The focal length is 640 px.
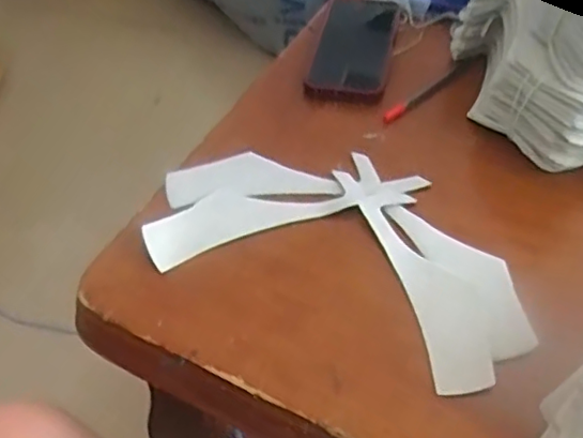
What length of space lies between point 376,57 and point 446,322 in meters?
0.31

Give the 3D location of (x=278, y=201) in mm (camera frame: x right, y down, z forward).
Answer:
(-11, -14, 538)

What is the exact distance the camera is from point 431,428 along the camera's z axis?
41.3cm

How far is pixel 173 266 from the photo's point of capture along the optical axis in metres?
0.50

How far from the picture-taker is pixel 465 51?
0.66 metres

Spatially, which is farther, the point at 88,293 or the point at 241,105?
the point at 241,105

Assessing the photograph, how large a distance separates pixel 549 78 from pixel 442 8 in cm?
23.0

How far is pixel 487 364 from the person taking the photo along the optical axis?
437 millimetres

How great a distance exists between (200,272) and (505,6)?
37.9 centimetres

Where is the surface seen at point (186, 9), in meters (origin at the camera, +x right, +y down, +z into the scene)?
(-0.234, -0.467, 1.432)

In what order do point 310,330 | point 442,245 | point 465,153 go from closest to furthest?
1. point 310,330
2. point 442,245
3. point 465,153

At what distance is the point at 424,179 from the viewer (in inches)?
21.64

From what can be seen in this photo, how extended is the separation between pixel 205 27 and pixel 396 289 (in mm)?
1071

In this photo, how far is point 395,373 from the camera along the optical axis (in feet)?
1.43

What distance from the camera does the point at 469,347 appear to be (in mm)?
446

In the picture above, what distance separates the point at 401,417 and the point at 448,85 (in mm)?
355

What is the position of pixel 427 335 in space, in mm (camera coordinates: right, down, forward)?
(96, 83, 454)

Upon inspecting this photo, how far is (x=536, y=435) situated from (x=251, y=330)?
0.658 ft

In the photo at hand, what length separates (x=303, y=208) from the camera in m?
0.53

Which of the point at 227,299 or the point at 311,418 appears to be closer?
the point at 311,418

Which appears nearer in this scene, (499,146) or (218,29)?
(499,146)

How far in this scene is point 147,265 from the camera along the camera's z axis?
49.8 centimetres

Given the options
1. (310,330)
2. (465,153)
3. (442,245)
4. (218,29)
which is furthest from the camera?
(218,29)
